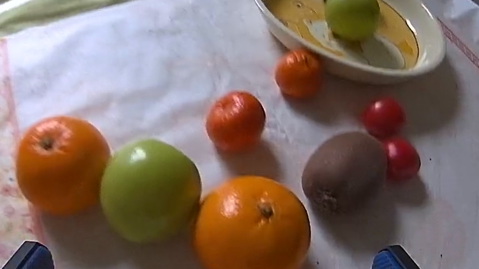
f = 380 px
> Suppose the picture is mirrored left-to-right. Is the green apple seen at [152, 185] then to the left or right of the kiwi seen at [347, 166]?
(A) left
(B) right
(B)
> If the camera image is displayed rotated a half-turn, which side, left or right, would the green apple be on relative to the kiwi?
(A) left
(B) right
(B)
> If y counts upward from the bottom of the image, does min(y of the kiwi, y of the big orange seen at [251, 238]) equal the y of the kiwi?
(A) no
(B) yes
(A)
